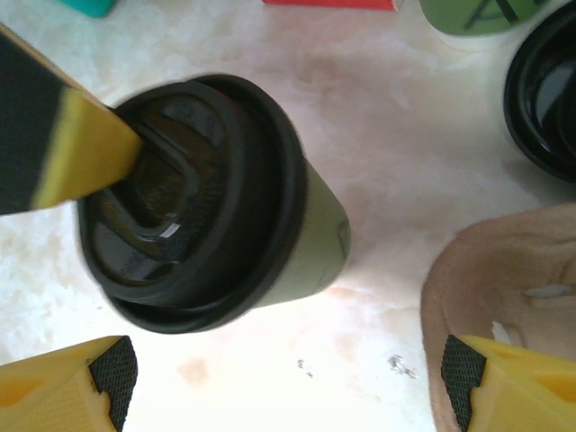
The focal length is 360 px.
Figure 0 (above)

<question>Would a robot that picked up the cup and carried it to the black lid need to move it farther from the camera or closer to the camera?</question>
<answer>Farther.</answer>
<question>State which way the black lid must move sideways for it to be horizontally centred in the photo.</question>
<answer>Left.</answer>
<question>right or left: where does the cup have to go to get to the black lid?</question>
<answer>Right.</answer>
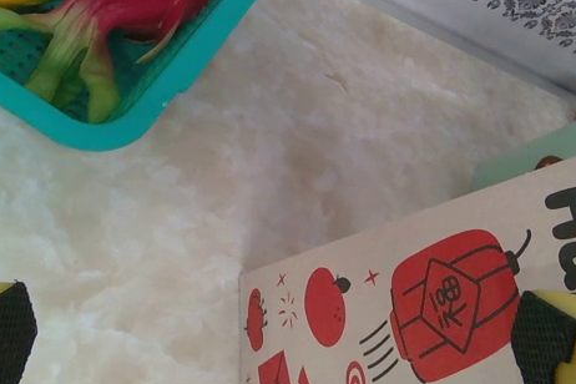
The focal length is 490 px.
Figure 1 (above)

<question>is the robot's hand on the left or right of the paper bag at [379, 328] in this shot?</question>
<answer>Left.</answer>
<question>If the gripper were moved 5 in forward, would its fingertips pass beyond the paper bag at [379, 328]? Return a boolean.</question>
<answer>True</answer>
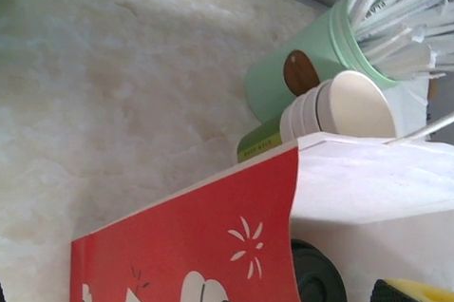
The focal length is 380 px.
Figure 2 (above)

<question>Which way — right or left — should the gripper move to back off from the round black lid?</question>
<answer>Left.</answer>
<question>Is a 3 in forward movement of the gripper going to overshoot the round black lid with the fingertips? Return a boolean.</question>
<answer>False</answer>
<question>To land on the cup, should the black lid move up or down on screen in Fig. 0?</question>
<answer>Down.</answer>
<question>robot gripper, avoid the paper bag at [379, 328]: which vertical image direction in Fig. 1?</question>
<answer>Up.</answer>
